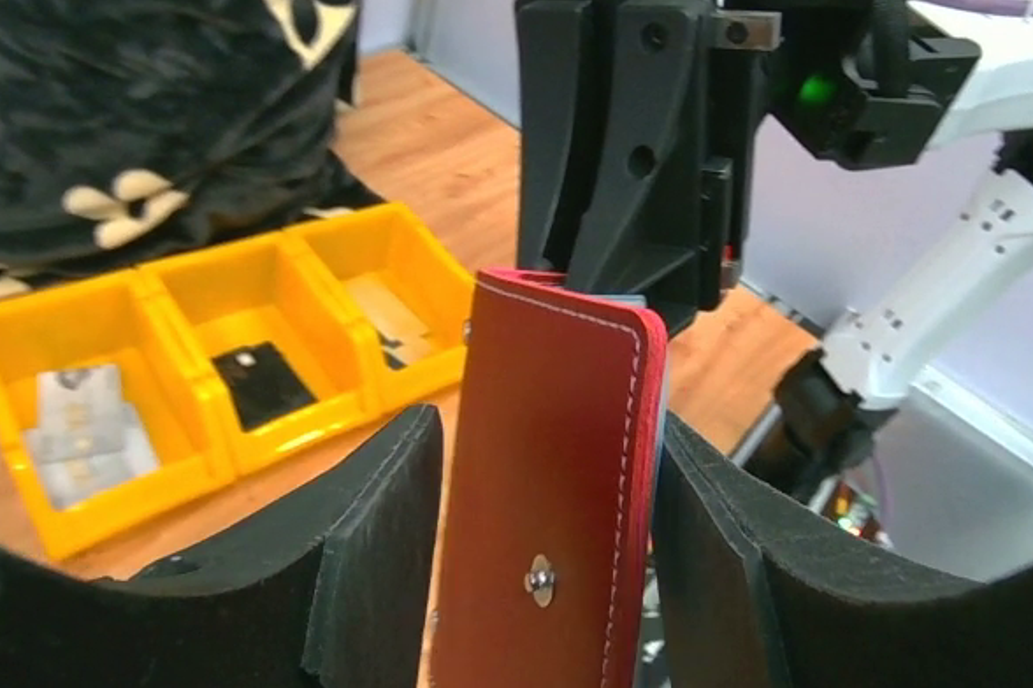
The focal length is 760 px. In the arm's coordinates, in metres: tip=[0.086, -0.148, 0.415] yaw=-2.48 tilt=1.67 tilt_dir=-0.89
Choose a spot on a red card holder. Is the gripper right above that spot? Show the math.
Red card holder: at (568, 351)
Where the gripper would land: (538, 417)
Offset right in the picture ≈ 0.000 m
Offset up in the picture ≈ -0.003 m
Picture right, in the arm's axes = (cos(yaw), sin(yaw)) = (cos(-2.48), sin(-2.48)) = (-0.789, -0.614)
Picture up, in the arm's axes = (-sin(yaw), cos(yaw)) = (0.614, -0.789)
Move = offset right × picture right + offset up × picture up = 0.000 × (-0.789, -0.614) + (-0.003) × (0.614, -0.789) = (-0.002, 0.002) m
Target = tip + move = (0.086, -0.148) + (-0.002, 0.002) = (0.084, -0.146) m
Distance to move = √((-0.002)² + 0.002²) = 0.003 m
Lined up (within 0.02 m)? 0.003 < 0.02, so yes
